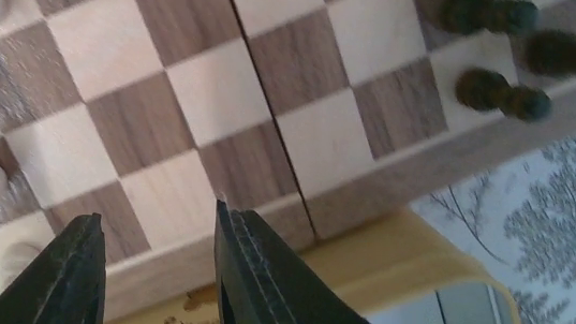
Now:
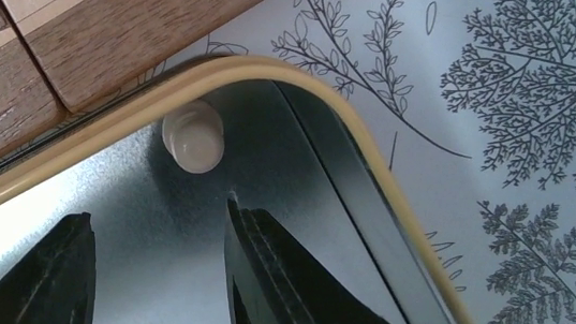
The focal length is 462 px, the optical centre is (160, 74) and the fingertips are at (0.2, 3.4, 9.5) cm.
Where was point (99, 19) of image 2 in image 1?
[350, 194]
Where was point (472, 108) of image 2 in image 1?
[518, 237]
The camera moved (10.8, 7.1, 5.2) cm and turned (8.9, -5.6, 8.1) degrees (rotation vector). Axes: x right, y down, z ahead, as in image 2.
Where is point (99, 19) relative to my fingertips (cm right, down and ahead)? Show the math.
In image 1: (350, 194)
Lens distortion: small
Corrected for the turn = (350, 194) rotated by (-8.9, 5.6, -8.1) degrees = (439, 248)
Parallax in x = 439 - 99 = 340 px
Pixels from centre = 439 - 160 = 279 px
Depth = (focal length * move right - pixels from centre * move ahead) / parallax = (462 * 10.8 - 279 * 5.2) / 340 = (4989.6 - 1450.8) / 340 = 3538.8 / 340 = 10.4 cm
Right of the camera = (x - centre x) * depth / focal length = (99 - 160) * 10.4 / 462 = -1.4 cm
Down from the camera = (y - centre y) * depth / focal length = (19 - 74) * 10.4 / 462 = -1.2 cm
Offset = (right, down, depth) - fingertips = (-1.4, -1.2, 10.4) - (0.2, 3.4, 9.5) = (-1.6, -4.6, 0.9) cm
If I closed now, would that point be between the fingertips? no
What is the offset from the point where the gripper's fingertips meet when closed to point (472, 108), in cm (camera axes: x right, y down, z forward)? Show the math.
In image 1: (518, 237)
Lens distortion: small
Corrected for the turn = (518, 237) rotated by (-8.9, 5.6, -8.1) degrees = (653, 277)
Parallax in x = 653 - 472 = 181 px
Pixels from centre = 653 - 160 = 493 px
Depth = (focal length * move right - pixels from centre * move ahead) / parallax = (462 * 10.8 - 493 * 5.2) / 181 = (4989.6 - 2563.6) / 181 = 2426 / 181 = 13.4 cm
Right of the camera ~ 9.2 cm
Down from the camera ~ 1.0 cm
Offset = (right, down, depth) - fingertips = (9.2, 1.0, 13.4) - (0.2, 3.4, 9.5) = (9.0, -2.4, 3.9) cm
If I closed now, would that point be between the fingertips? no
